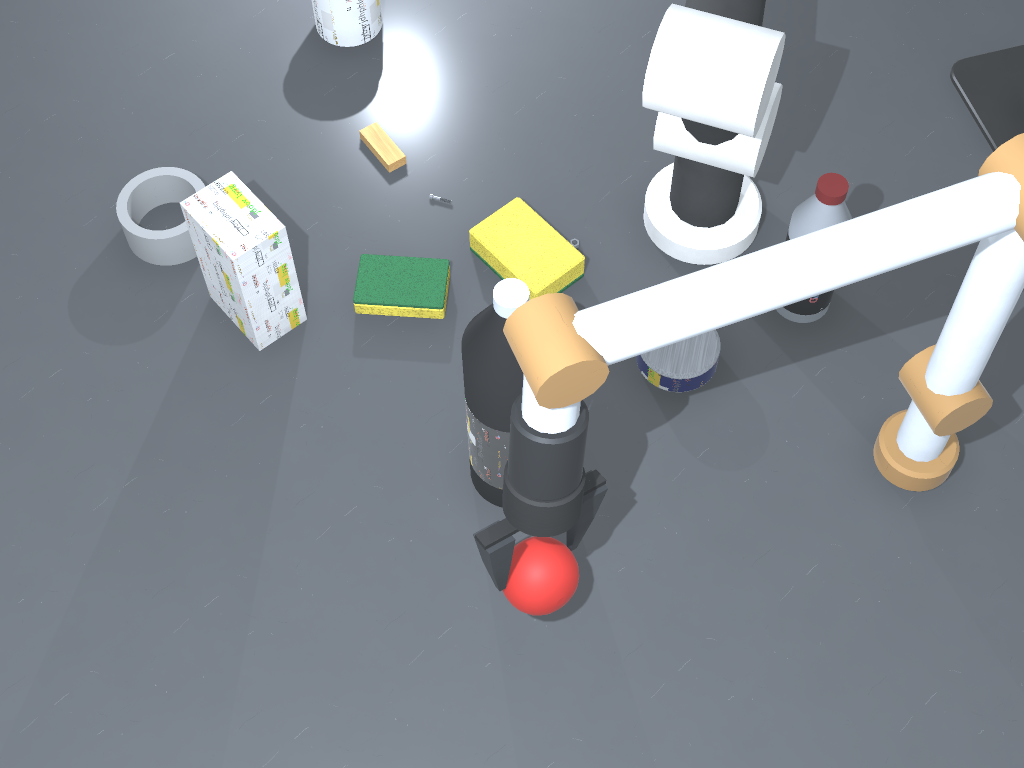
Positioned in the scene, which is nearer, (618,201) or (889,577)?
(889,577)

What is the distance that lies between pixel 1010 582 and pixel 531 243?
593mm

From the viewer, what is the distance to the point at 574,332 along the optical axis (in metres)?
1.078

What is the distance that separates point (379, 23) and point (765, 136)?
0.544 meters

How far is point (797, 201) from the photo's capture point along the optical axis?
163.0 cm

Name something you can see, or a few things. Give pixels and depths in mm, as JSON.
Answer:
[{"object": "sponge", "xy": [526, 250], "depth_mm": 1555}]

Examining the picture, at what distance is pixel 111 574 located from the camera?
1.405 m

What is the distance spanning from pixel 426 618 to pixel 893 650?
43.8 cm

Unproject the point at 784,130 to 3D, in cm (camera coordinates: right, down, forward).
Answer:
(31.5, -29.3, 168.4)

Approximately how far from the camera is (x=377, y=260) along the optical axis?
61.54 inches

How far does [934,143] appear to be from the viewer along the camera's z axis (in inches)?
65.81

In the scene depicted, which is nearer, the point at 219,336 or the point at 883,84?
the point at 219,336

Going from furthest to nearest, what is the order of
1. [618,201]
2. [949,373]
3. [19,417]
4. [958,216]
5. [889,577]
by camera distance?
1. [618,201]
2. [19,417]
3. [889,577]
4. [949,373]
5. [958,216]

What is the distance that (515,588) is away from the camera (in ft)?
4.221

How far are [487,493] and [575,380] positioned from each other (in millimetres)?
369

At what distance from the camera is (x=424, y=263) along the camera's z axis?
1.561 metres

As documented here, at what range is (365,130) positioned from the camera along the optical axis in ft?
5.488

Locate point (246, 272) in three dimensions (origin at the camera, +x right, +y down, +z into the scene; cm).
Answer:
(-25.9, -10.9, 142.3)
